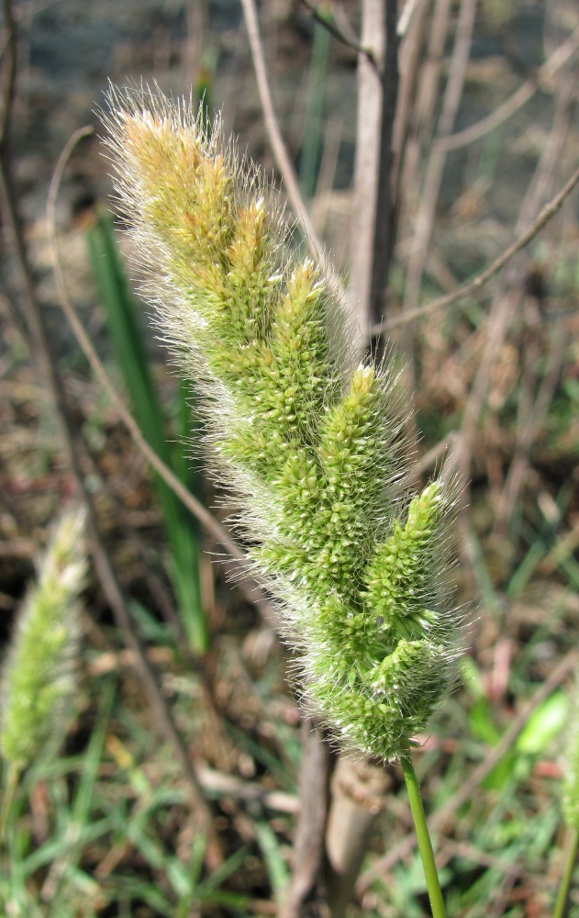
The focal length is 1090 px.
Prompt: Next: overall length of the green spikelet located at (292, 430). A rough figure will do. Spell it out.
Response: eight centimetres

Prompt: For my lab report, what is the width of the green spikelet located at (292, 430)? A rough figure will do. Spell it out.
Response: two centimetres

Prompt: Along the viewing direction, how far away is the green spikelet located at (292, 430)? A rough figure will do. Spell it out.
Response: twelve centimetres

